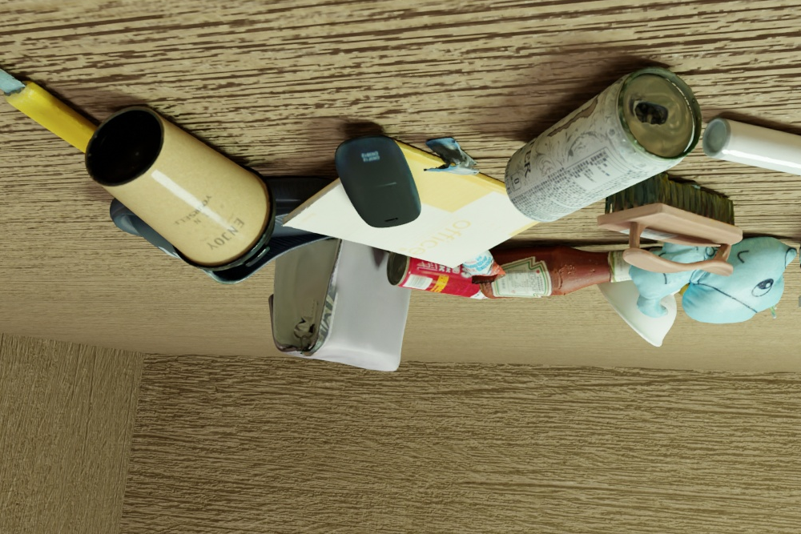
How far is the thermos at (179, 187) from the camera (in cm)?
55.1
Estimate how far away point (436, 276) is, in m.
0.854
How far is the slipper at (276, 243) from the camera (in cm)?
68.5
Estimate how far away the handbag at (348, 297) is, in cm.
86.3
